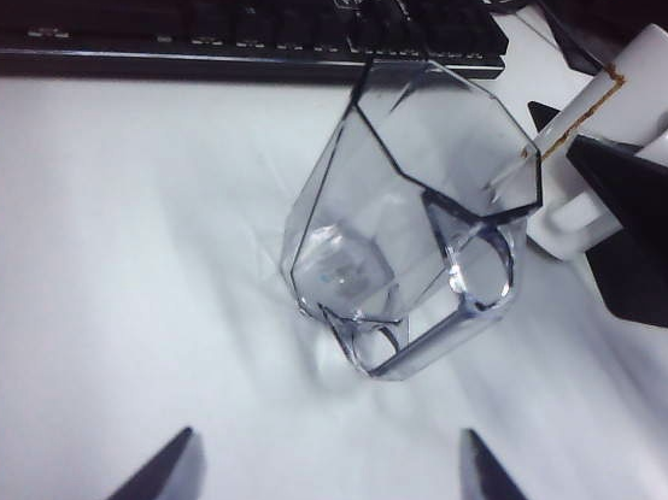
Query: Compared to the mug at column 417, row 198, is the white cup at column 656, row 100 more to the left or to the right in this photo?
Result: right
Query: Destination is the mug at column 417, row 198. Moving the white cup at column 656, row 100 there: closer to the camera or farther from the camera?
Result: closer
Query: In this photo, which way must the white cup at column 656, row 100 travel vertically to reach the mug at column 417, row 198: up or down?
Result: down
